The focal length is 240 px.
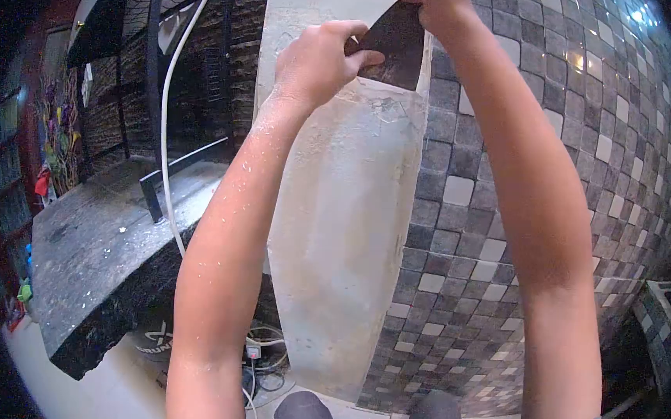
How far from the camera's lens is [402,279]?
1.253ft

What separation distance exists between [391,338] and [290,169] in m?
0.41

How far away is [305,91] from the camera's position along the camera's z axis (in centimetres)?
18.0

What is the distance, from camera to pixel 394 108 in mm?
291

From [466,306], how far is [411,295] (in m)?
0.11

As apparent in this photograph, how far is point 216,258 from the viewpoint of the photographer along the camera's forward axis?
158 millimetres

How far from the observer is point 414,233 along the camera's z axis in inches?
13.42

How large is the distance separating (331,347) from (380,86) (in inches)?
23.71

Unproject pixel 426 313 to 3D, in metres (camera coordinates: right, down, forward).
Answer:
(0.169, 0.196, 0.394)

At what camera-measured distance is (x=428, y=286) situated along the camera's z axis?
0.37 meters

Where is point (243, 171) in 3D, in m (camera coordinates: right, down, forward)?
(-0.070, -0.029, 0.170)

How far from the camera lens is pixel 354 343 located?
0.52 meters

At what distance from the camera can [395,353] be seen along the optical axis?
476mm

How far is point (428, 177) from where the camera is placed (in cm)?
30.1

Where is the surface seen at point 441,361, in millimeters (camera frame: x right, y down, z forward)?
(245, 361, 440)
